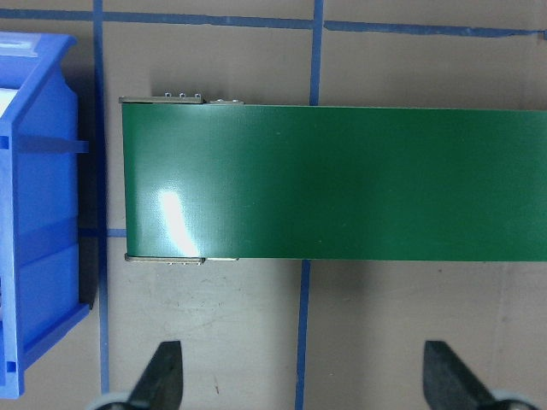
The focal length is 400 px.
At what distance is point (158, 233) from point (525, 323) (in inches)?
17.61

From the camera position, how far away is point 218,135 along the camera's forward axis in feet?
1.245

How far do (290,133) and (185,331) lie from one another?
273mm

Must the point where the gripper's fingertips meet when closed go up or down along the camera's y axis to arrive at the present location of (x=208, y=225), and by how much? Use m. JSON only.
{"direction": "up", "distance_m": 0.037}

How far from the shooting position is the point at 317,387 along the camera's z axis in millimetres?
489

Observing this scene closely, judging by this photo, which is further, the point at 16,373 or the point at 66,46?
the point at 66,46

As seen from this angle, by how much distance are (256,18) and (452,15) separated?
21.8cm

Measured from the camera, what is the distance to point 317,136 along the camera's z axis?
1.249 ft

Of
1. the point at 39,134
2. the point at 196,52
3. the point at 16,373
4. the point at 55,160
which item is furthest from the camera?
the point at 196,52

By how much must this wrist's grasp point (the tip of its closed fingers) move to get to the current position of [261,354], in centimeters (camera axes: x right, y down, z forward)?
(-3.0, 12.5, 32.3)

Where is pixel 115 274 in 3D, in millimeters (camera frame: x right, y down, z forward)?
(-192, 84, 470)

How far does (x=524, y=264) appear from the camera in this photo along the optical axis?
475 millimetres

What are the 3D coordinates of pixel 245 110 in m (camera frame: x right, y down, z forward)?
(-0.030, -0.089, 0.377)

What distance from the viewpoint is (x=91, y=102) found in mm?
446

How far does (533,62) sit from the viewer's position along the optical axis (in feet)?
1.461

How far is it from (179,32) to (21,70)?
0.163 metres

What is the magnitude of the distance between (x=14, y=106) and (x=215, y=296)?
28.2 cm

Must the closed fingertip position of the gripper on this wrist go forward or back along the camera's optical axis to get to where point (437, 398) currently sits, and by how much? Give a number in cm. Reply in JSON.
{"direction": "back", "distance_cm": 2.7}

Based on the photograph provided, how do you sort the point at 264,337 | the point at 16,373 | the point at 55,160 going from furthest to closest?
the point at 264,337, the point at 55,160, the point at 16,373

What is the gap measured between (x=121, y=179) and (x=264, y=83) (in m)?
0.198

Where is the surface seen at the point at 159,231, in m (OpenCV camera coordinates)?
(-0.116, 0.026, 0.391)

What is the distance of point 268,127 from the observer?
37.9 cm

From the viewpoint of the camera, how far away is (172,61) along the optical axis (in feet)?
1.448

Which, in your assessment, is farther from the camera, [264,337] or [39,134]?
[264,337]

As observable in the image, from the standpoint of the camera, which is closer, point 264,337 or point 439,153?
point 439,153

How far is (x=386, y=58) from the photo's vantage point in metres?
0.443

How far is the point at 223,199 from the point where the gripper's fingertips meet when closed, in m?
0.244
